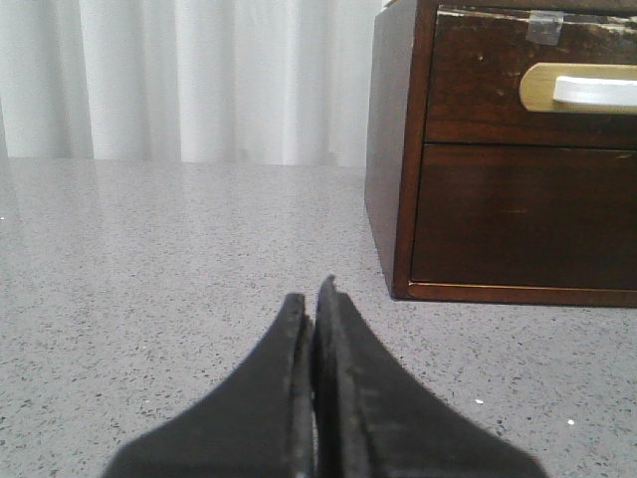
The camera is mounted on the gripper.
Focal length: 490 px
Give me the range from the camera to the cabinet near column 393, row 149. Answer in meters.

I'd estimate 0.367 m.

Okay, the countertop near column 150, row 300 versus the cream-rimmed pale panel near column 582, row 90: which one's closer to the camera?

The cream-rimmed pale panel sits closer.

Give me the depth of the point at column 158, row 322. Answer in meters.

The point at column 158, row 322 sits about 0.320 m away.

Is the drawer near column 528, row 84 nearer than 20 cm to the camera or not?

nope

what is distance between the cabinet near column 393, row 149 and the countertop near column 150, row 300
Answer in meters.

approx 0.208 m

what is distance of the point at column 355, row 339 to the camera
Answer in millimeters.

About 95 mm from the camera.

